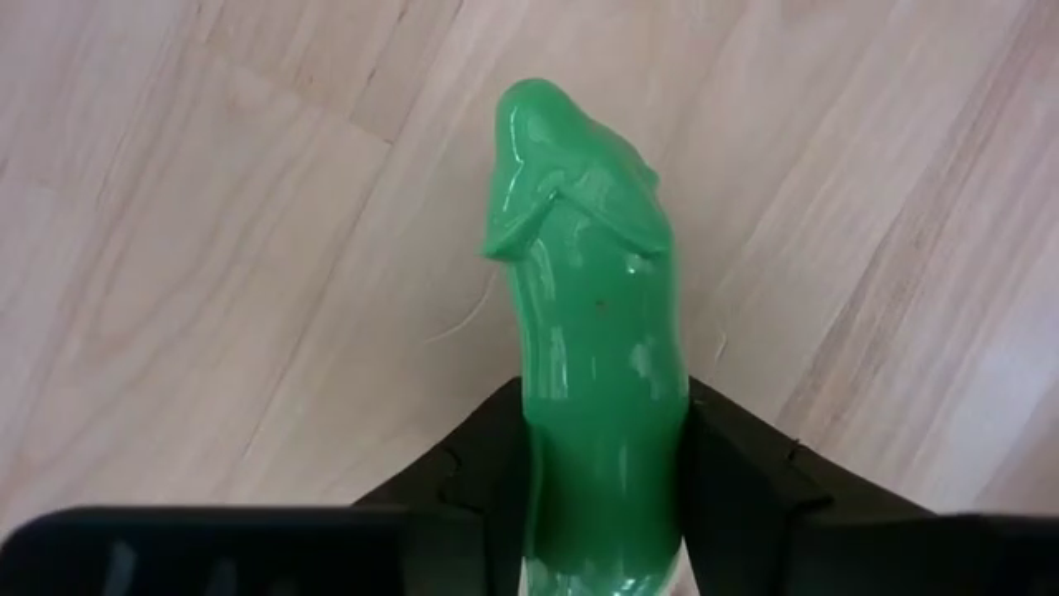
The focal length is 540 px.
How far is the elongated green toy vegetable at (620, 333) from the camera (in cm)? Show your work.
True size ~ 2.3 cm
Edge pixels: (521, 344), (674, 328)
Apparent size = sqrt((674 - 521)**2 + (344 - 328)**2) = 154 px
Distance = focal length * true size / apparent size = 540 * 2.3 / 154 = 8.1 cm
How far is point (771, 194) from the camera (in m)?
0.096
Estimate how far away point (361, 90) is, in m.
0.094
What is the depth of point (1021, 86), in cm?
9.6
